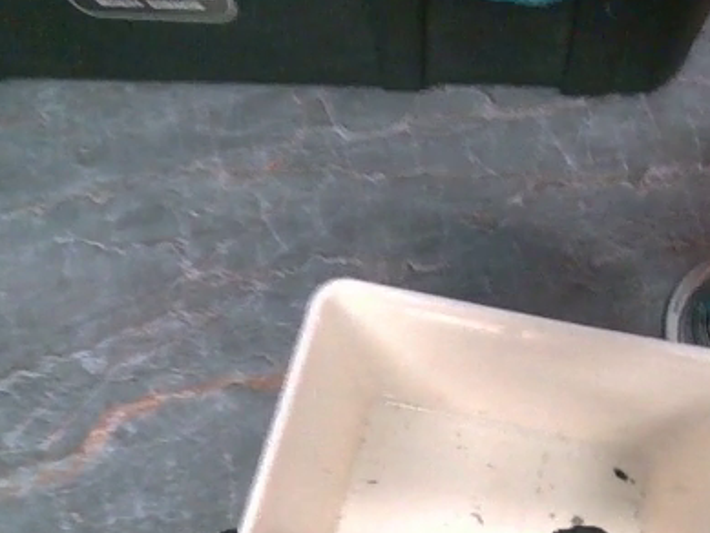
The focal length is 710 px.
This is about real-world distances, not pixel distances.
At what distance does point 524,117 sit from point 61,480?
21.2cm

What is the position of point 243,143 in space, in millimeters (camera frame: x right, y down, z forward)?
(-44, -48, 285)

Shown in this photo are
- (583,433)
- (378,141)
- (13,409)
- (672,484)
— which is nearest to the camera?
(672,484)

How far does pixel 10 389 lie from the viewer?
0.247 metres

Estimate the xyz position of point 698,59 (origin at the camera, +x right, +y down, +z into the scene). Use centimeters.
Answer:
(13.4, -8.1, 28.0)

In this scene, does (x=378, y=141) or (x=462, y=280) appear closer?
(x=462, y=280)

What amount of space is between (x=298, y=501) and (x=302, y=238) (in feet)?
0.371

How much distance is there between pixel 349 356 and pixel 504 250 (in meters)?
0.087

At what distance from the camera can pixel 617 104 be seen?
0.274 m

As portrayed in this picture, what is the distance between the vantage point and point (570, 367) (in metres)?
0.173

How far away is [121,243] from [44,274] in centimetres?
3.1

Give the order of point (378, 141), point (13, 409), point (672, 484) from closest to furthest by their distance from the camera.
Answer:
1. point (672, 484)
2. point (13, 409)
3. point (378, 141)

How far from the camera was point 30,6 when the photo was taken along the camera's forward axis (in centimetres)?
26.1

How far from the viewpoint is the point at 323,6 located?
244mm

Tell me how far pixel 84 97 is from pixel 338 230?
12.8 cm

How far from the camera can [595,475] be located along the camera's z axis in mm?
210

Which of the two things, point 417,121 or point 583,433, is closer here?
point 583,433

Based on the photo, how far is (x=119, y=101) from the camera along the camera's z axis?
11.84 inches

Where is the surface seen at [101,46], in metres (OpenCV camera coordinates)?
(-0.097, -0.084, 0.280)

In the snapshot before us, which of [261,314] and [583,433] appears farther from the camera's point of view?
[261,314]

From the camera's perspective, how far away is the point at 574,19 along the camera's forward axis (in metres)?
0.238

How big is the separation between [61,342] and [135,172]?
73 millimetres

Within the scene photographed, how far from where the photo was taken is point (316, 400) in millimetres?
175
